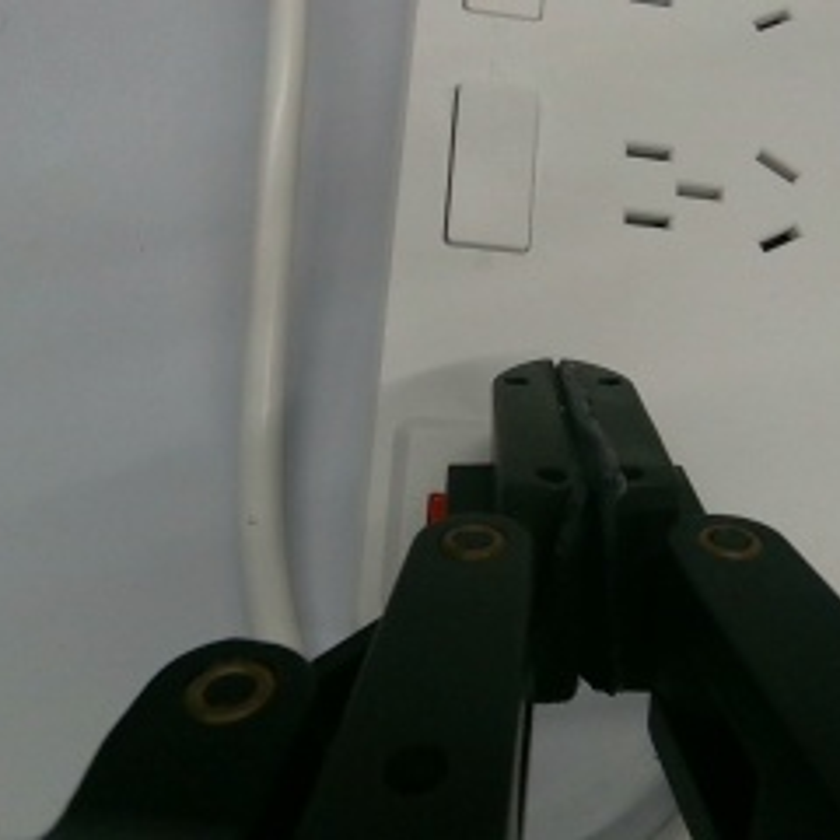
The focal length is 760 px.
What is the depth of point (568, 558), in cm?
8.2
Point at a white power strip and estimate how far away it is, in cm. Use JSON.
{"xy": [642, 197], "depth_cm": 12.8}
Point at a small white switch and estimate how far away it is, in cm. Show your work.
Location: (495, 113)
Opposite edges: (453, 164), (534, 169)
Size in the image = √((534 - 453)² + (169 - 164)²) = 81 px
Real size ≈ 1.3 cm
Depth = focal length · real size / size in the image = 760 · 1.3 / 81 = 12.2 cm
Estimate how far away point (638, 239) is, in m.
0.13
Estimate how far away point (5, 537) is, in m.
0.13
